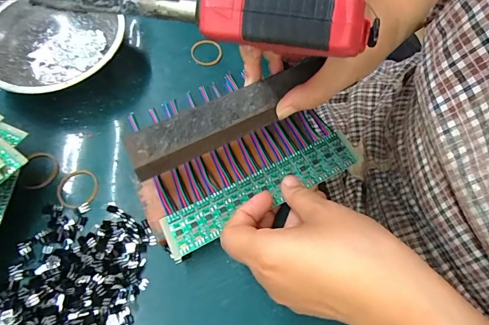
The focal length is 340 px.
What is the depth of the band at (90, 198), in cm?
28.2
